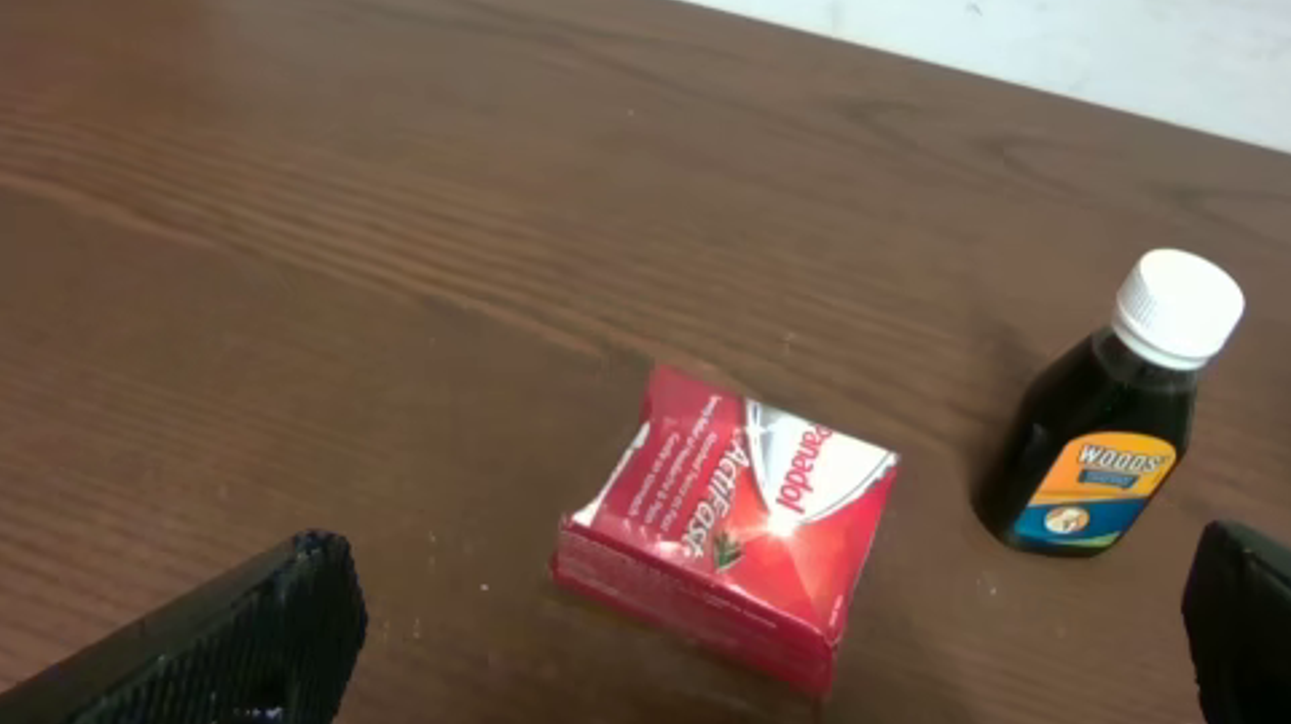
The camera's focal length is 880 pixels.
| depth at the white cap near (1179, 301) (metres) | 0.234 |
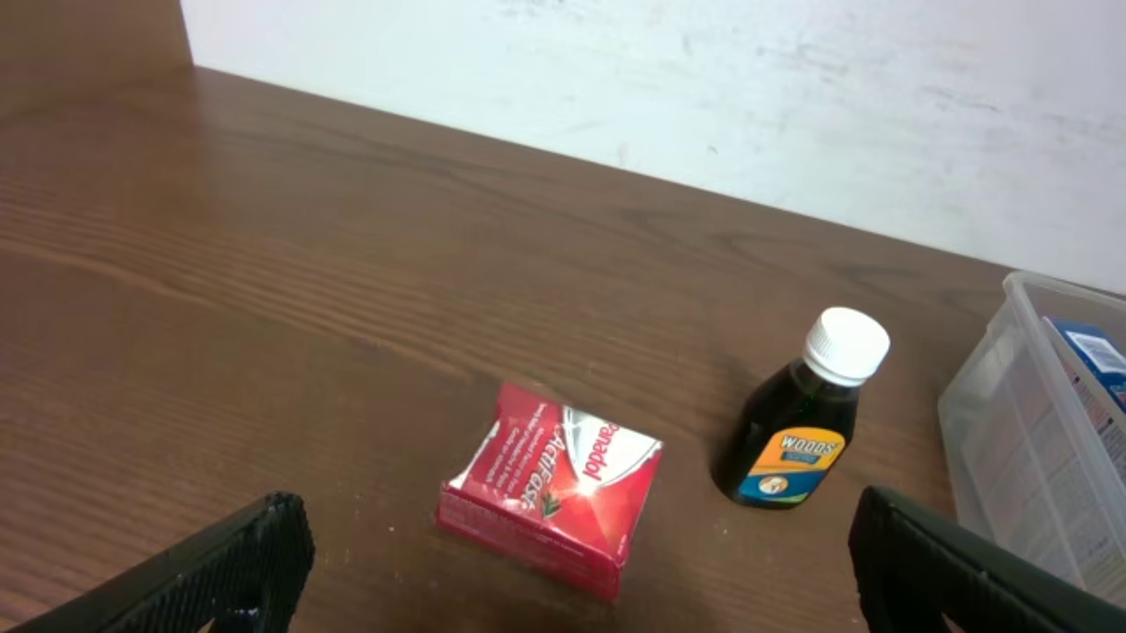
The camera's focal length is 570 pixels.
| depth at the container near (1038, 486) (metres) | 0.261 |
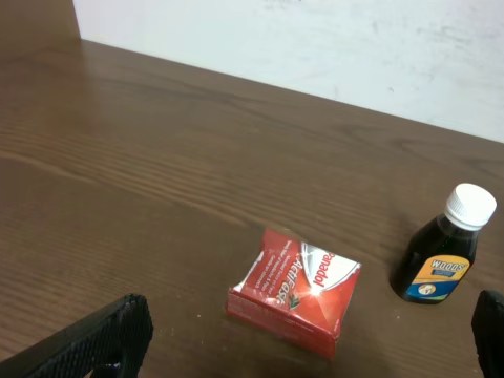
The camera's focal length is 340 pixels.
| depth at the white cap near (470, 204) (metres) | 0.233 |
